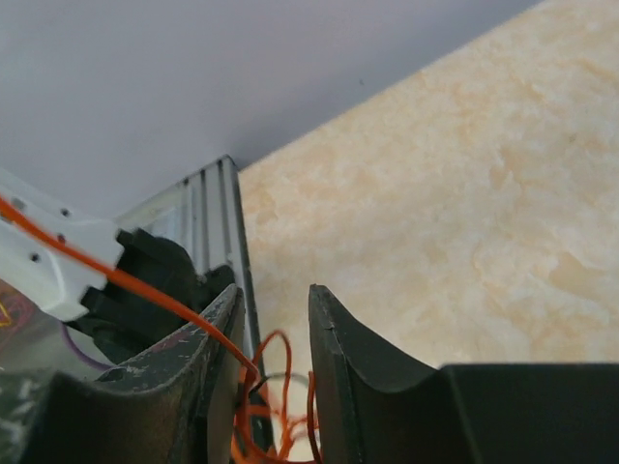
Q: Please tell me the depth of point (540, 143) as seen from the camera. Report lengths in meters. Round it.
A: About 0.37 m.
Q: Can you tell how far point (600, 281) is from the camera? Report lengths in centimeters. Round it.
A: Approximately 28 cm.
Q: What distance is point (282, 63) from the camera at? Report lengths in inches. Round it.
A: Its depth is about 21 in.
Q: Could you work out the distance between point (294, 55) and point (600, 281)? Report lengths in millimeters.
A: Roughly 412 mm.
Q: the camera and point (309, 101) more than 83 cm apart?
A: No
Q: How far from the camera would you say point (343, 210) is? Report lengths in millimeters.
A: Estimated at 433 mm.
